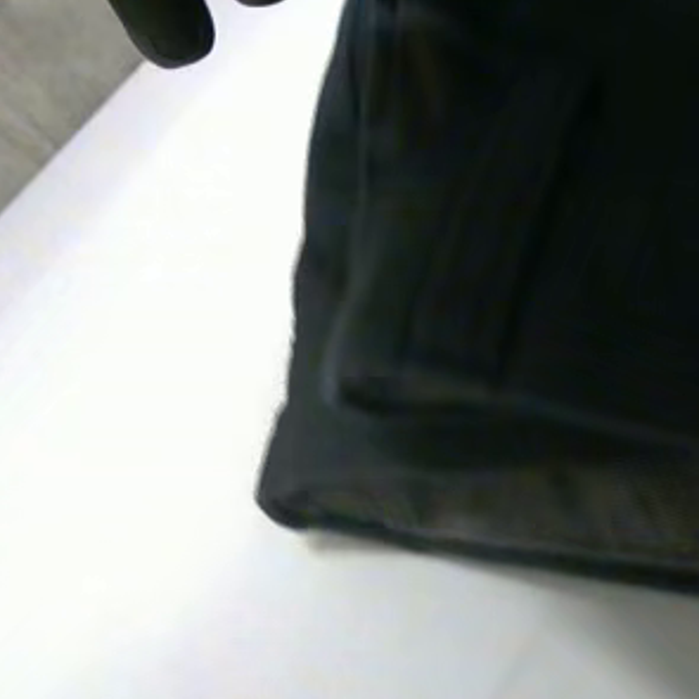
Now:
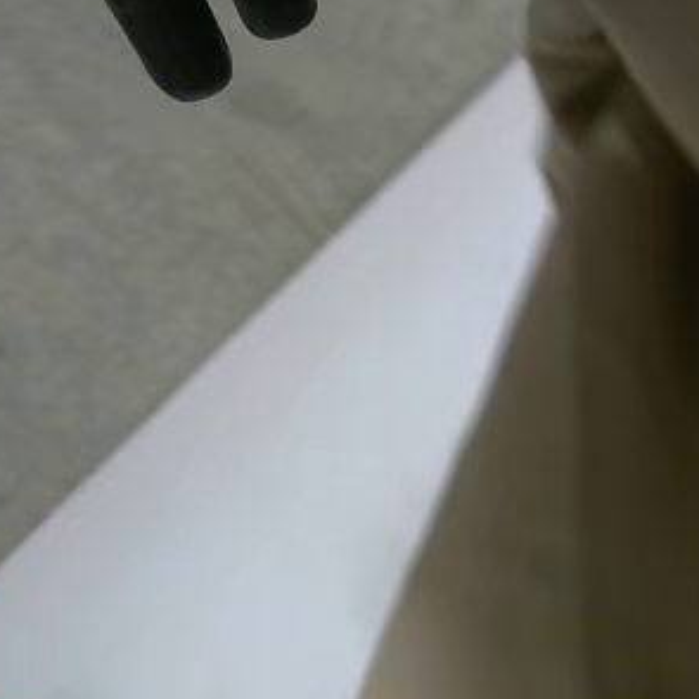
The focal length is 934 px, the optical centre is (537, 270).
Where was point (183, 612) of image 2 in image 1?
out of view
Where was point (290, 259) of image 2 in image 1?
[4, 182]
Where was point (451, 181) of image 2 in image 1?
[171, 81]
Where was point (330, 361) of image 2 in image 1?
[0, 318]
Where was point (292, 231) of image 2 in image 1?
[2, 148]
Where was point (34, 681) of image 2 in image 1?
out of view
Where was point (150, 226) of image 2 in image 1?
out of view
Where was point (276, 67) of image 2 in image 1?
out of view
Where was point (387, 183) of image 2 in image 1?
[120, 84]
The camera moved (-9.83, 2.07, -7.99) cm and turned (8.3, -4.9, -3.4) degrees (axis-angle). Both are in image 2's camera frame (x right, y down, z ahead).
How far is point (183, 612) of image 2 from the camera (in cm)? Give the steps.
Same point in image 1: out of view, so can't triangulate
Depth by eye: about 40.9 cm
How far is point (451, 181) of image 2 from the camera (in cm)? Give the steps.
Same point in image 1: (171, 81)
Lens distortion: small
With the camera's turn undone = (171, 81) rotated by (-8.3, 4.9, 3.4) degrees = (274, 204)
Disparity in x = 274 - 451 = -177 px
Pixels from centre = 274 - 537 = -263 px
Depth = (focal length * move right - pixels from centre * move ahead) / disparity = (934 * (-9.83) - (-263) * (-7.99)) / (-177) = (-9181.22 - 2101.37) / (-177) = -11282.59 / (-177) = 63.7 cm
